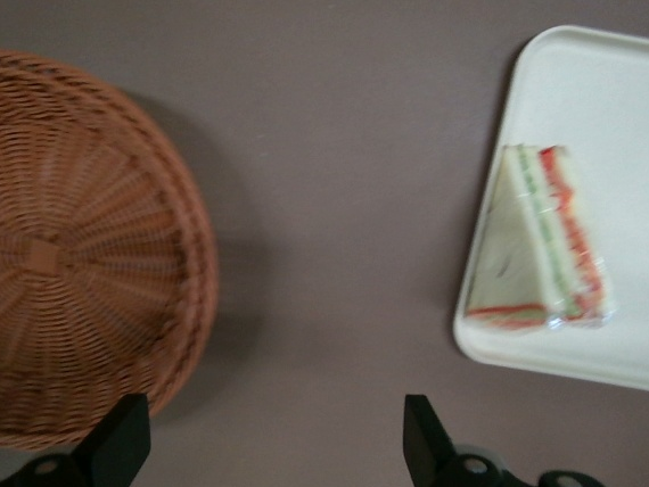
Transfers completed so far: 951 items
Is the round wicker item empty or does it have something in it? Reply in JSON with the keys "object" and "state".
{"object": "round wicker item", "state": "empty"}
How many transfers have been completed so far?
So far, 951 items have been transferred.
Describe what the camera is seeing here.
The camera looks down on a plain greyish surface with a round brown woven basket on the left and a white tray on the right. A wrapped triangular sandwich with pale bread and red and green layers lies on the tray. Two black gripper fingers reach in from the bottom edge.
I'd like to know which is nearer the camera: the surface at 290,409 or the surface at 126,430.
the surface at 126,430
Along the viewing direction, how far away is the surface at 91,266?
34.8 centimeters
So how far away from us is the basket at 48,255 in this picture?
34.4 centimeters
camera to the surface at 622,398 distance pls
38.4 centimeters
